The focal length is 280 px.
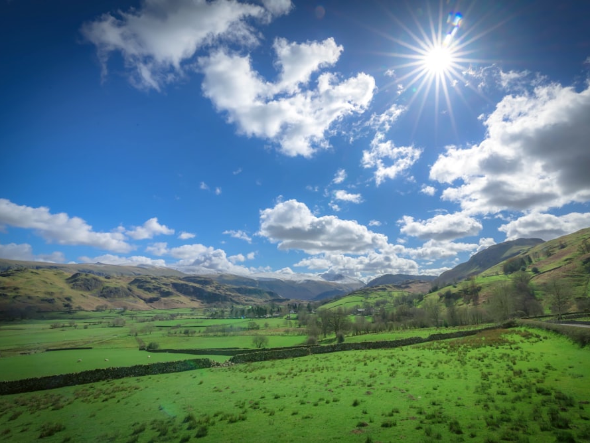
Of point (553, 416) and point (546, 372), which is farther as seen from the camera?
point (546, 372)

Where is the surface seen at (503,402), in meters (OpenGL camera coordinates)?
(11.47, -10.00, -14.62)

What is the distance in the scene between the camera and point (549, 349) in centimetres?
2553

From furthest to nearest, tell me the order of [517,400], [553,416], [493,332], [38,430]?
[493,332] → [38,430] → [517,400] → [553,416]

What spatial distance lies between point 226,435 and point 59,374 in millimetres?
44532

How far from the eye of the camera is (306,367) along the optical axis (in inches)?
1399

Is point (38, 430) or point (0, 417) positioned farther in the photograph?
point (0, 417)

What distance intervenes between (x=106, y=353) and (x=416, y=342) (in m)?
71.8

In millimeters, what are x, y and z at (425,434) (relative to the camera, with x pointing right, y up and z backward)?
(5989, -9704, -12306)

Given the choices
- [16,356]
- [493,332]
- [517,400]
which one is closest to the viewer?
[517,400]

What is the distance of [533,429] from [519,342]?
2700 cm

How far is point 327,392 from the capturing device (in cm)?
2170

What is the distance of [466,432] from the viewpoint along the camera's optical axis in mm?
11909

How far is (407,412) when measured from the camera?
15.2 m

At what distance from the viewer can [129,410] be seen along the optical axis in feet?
78.0

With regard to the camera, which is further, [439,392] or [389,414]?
[439,392]

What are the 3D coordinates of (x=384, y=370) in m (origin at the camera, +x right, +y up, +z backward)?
(9.01, -14.88, -27.14)

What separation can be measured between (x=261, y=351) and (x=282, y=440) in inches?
1979

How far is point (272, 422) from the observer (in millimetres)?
16435

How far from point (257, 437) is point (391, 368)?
1798 cm

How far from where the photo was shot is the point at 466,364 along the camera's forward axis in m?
24.6

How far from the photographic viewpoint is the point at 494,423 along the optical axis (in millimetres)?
12268

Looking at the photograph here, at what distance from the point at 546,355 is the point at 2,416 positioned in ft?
164
